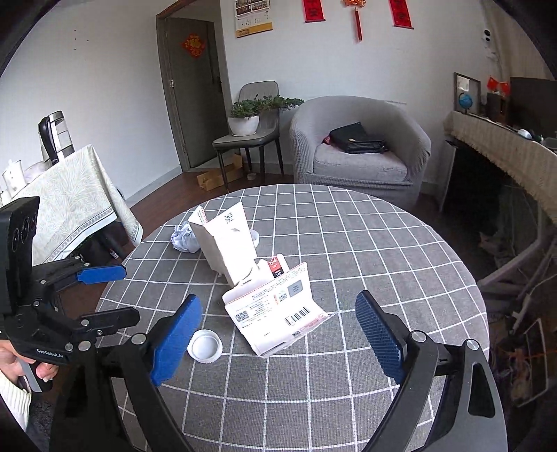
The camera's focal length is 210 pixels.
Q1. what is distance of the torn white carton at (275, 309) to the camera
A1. 17.9 cm

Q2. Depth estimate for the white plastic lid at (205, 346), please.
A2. 16.5 cm

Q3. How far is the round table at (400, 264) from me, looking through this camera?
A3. 21.8 cm

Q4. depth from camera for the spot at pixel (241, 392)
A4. 13.2 cm

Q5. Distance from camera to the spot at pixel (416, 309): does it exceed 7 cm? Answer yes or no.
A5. yes

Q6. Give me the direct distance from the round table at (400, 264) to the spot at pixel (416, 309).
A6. 6.4 cm

